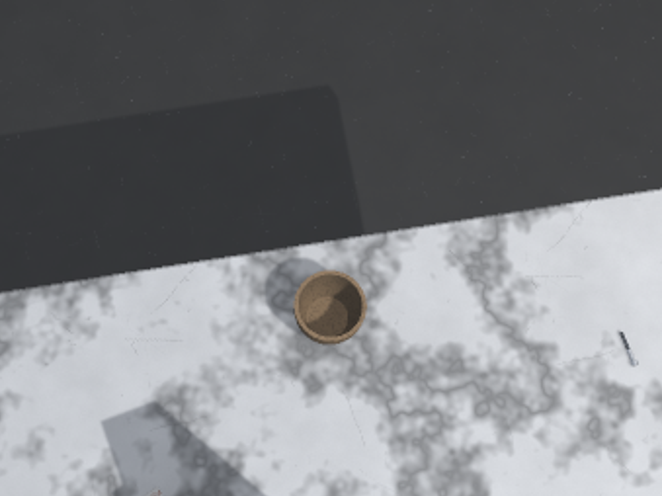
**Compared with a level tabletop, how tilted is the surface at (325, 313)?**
0°

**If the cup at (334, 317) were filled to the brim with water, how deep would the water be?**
3.7cm

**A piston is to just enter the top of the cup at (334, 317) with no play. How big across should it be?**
4.3cm

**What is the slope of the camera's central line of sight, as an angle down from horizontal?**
74°

